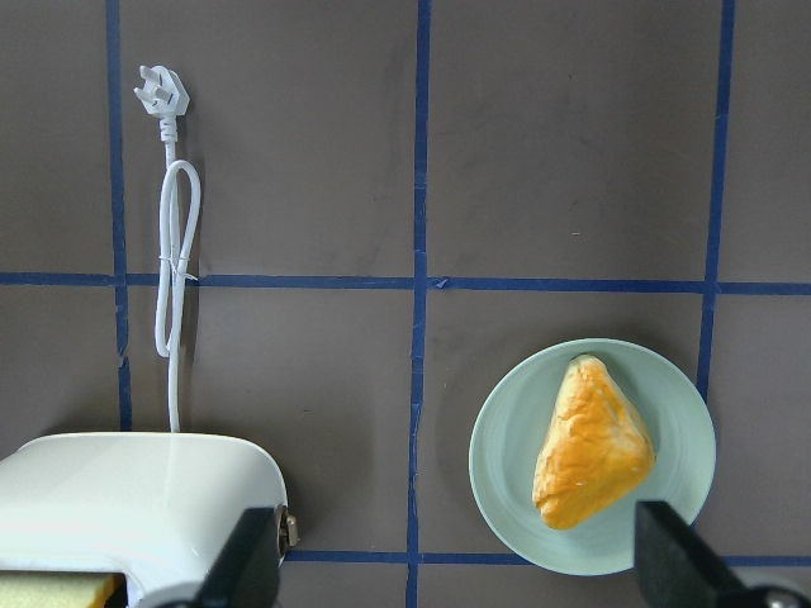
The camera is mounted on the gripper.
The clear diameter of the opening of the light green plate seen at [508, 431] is 0.19 m.
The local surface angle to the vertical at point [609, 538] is 70 deg.
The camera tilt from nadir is 8 deg.
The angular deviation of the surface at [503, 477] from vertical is 76 deg.
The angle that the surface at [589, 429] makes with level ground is 14 deg.
